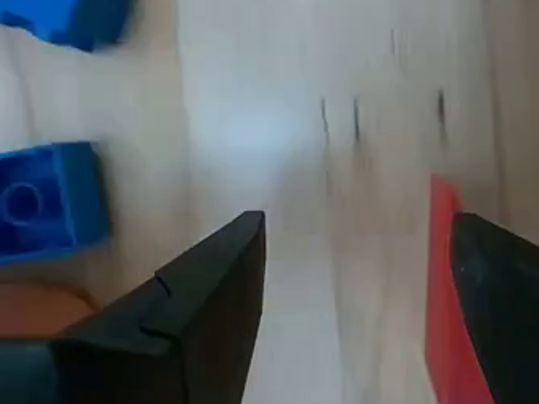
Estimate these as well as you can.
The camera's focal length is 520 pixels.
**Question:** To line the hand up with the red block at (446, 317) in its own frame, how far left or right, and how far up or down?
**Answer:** Right by 1.1 inches, down by 1.6 inches

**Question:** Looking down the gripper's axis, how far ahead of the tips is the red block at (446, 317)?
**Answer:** 0.9 inches

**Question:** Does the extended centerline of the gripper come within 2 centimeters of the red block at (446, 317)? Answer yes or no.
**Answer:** No

